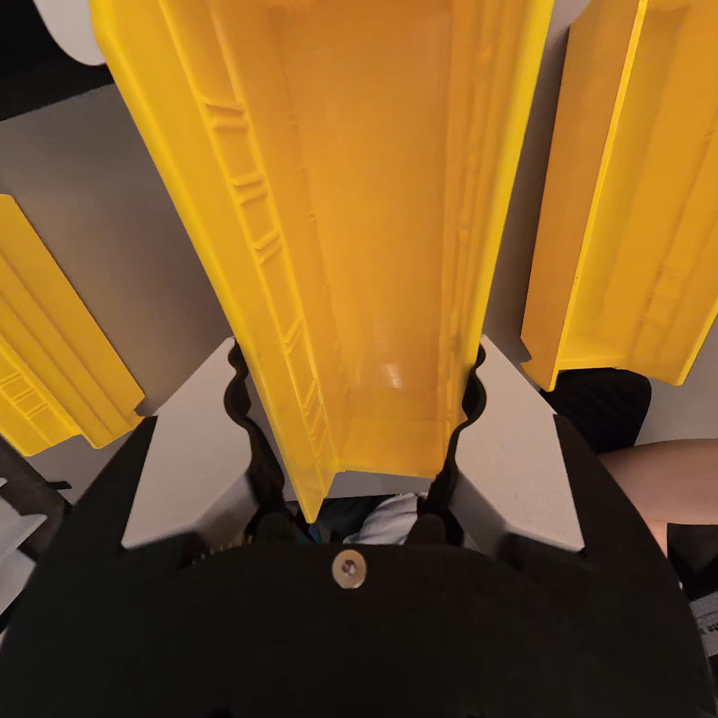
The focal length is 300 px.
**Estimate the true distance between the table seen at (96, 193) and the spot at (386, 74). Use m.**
roughly 0.325 m

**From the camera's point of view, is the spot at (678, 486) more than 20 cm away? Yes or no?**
yes

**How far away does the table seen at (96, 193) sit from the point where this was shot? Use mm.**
roughly 310 mm

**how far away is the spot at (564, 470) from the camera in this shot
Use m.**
roughly 0.070 m

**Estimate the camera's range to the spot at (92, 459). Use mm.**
roughly 522 mm

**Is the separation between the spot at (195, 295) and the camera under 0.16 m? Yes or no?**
no

